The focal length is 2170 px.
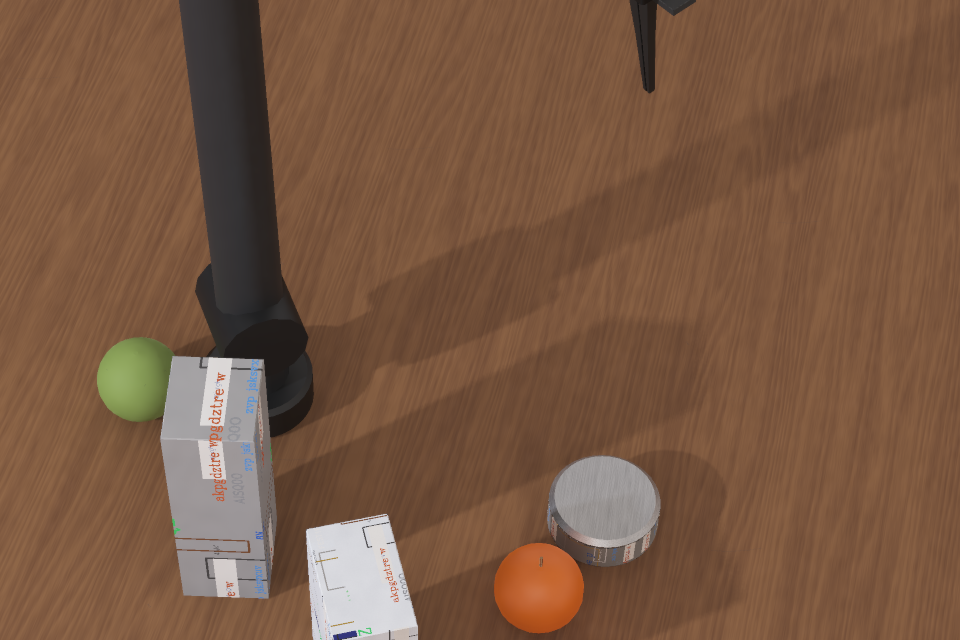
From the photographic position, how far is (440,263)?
1838 mm

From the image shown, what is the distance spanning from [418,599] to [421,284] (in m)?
0.31

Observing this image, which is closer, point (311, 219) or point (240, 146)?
point (240, 146)

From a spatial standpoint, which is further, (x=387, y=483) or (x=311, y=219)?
(x=311, y=219)

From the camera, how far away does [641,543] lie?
163.8 centimetres

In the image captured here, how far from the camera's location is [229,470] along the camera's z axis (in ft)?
4.91

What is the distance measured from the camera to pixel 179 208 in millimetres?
1870

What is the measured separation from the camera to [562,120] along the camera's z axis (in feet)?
6.39

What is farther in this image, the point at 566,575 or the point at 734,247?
the point at 734,247

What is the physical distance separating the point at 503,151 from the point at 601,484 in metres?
0.39

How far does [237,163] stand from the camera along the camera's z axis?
1.49 m

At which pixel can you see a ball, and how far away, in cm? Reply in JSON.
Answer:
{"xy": [135, 378], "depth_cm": 167.7}

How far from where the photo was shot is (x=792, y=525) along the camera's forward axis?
5.507ft

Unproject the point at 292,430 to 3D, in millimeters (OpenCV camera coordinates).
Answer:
(-149, 88, 1724)

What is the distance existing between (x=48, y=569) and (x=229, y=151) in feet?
1.22

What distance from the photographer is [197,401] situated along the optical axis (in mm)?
1490

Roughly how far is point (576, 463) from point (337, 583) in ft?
0.89

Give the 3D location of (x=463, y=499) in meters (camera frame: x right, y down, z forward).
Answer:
(-0.013, 0.139, 1.686)
